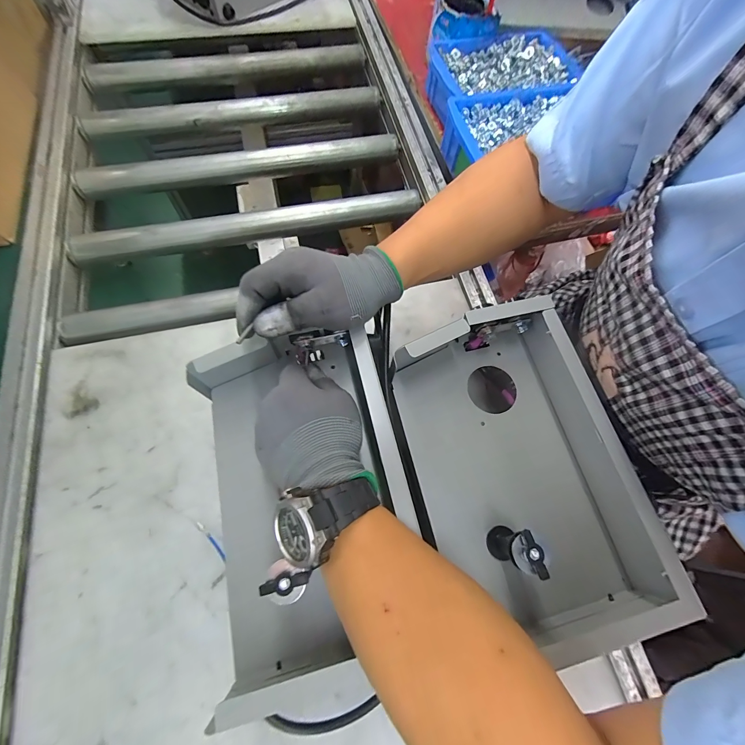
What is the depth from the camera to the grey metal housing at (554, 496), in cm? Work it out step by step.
Opposite edges: (443, 326), (609, 652)
True size across the view ≈ 34.1 cm
Size in the image = √((609 − 443)² + (652 − 326)²) = 366 px
Focal length ≈ 330 px
Distance from the camera = focal length × true size ÷ size in the image = 330 × 34.1 ÷ 366 = 30.7 cm
